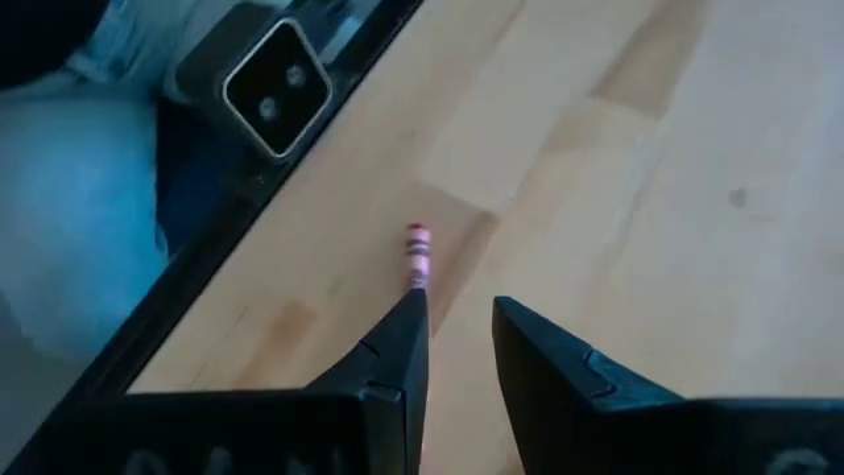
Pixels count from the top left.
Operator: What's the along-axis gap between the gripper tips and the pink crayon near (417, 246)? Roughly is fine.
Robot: 62 mm
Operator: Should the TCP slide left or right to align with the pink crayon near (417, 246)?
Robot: left
